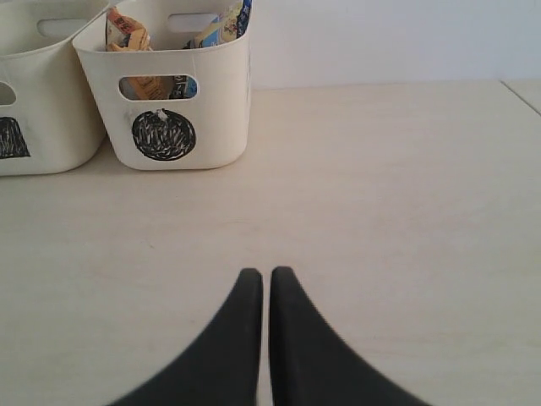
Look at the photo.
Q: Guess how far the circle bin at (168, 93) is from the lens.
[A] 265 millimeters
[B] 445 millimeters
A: [B]
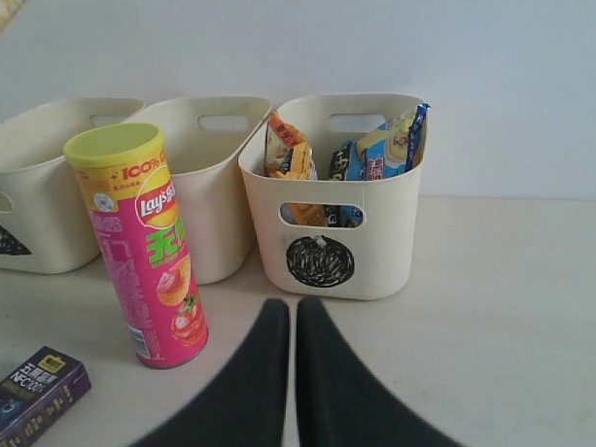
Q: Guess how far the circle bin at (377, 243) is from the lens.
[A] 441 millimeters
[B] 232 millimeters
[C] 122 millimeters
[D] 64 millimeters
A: [A]
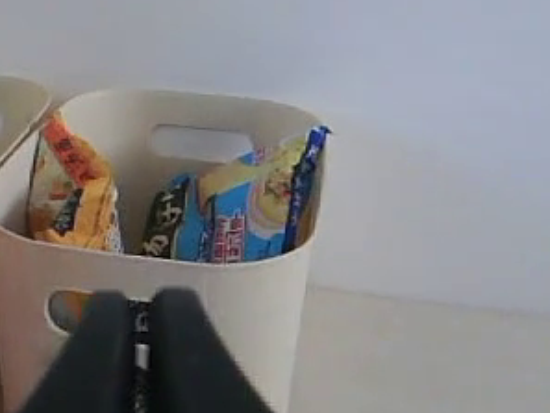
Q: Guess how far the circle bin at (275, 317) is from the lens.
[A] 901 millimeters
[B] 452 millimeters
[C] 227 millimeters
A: [B]
